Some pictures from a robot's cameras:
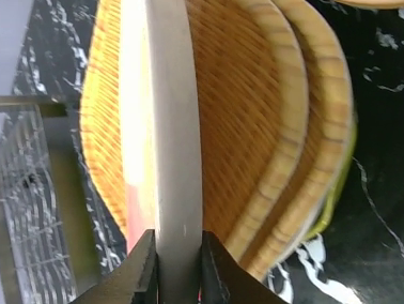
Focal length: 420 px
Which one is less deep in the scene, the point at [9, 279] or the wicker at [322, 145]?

The wicker at [322, 145] is closer to the camera.

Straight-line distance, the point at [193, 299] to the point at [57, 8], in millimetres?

Best guess: 527 mm.

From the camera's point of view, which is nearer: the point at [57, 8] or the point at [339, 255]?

Should be the point at [339, 255].

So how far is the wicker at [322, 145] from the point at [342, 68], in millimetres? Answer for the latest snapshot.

Roughly 33 mm.

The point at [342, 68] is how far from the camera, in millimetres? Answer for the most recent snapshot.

178 mm, roughly.

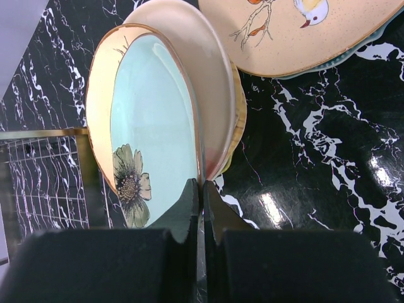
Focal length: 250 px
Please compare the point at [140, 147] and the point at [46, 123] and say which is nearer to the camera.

The nearer one is the point at [140, 147].

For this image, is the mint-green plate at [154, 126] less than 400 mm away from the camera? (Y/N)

Y

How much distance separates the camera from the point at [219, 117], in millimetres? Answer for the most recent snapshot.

199 mm, roughly.

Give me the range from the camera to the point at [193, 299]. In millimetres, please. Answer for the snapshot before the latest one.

Maybe 122 mm.

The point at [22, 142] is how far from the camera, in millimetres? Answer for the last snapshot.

652 mm.

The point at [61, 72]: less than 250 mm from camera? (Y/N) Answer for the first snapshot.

N

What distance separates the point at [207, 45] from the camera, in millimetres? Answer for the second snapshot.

It's 201 mm away.

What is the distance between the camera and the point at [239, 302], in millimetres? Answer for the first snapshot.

The point at [239, 302] sits about 82 mm away.

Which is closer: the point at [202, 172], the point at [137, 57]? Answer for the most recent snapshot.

The nearer one is the point at [202, 172].

